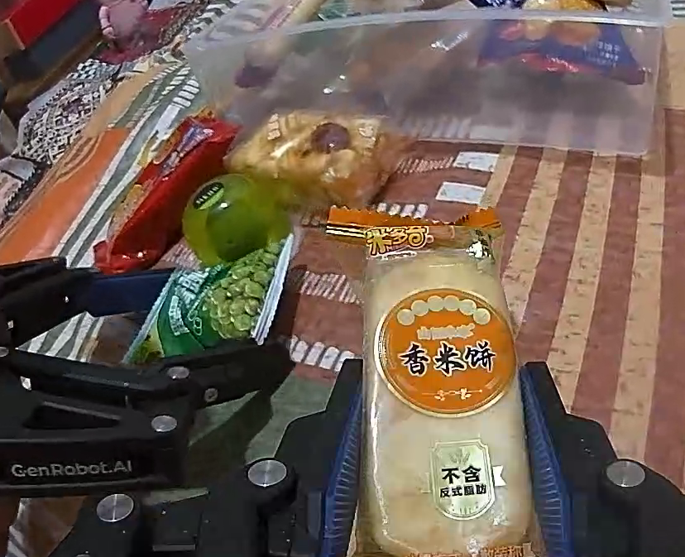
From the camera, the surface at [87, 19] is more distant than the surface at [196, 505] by 955mm.
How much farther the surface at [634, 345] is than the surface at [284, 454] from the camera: 57mm.
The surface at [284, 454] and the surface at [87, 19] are 1312mm apart.
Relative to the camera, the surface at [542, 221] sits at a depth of 197mm.
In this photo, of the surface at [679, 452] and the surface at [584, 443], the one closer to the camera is the surface at [584, 443].
